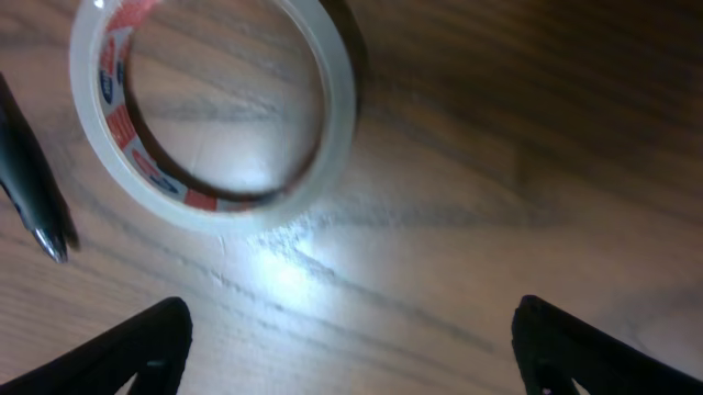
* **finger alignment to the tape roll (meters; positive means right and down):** (-0.077, -0.075)
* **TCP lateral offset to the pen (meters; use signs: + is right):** -0.129
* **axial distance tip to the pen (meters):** 0.056
